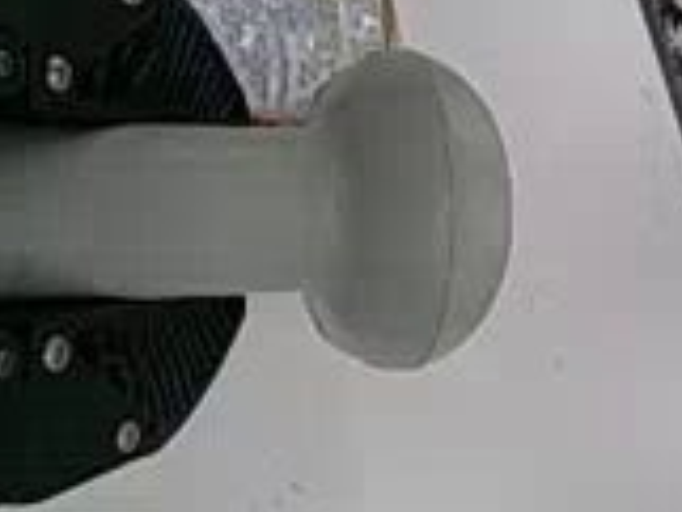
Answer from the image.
[request] How far away does pixel (552, 133) sit from the point where this was shot, in centimeters?
[reply] approximately 48 centimetres
[request] Could you figure out which of pixel (510, 395) and pixel (586, 6) is farther away?
[reply] pixel (586, 6)
[request] Who is nearer to the camera, pixel (485, 509) or pixel (658, 497)?
[reply] pixel (485, 509)
